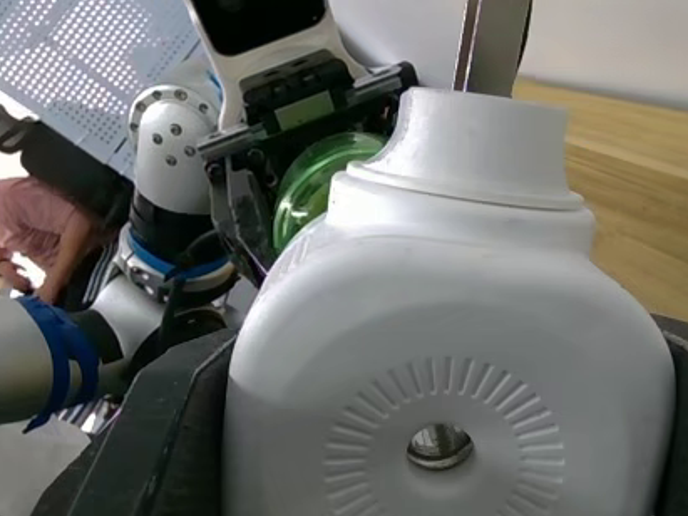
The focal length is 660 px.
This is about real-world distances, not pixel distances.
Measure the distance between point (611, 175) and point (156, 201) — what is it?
1.389ft

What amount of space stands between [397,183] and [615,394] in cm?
3.6

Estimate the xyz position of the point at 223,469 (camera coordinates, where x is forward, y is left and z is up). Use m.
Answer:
(0.083, 0.015, -0.027)

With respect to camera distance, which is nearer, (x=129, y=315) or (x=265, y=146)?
(x=265, y=146)

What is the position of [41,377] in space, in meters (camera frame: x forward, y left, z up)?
(0.342, 0.154, -0.061)

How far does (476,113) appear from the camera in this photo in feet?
0.26

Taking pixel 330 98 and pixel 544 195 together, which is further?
pixel 330 98

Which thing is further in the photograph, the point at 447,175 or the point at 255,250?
the point at 255,250

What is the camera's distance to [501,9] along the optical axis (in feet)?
0.30

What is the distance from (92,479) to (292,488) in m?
0.03

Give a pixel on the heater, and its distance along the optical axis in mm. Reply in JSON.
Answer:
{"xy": [449, 443], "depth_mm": 83}

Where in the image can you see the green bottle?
(323, 185)

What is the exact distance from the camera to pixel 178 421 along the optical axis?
0.07m

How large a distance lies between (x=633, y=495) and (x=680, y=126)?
0.55m

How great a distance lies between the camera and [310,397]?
78 mm

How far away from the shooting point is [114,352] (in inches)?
14.74

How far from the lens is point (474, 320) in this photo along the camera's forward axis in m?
0.07

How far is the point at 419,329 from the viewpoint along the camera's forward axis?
7.6 cm

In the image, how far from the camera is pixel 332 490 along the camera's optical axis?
0.268 feet
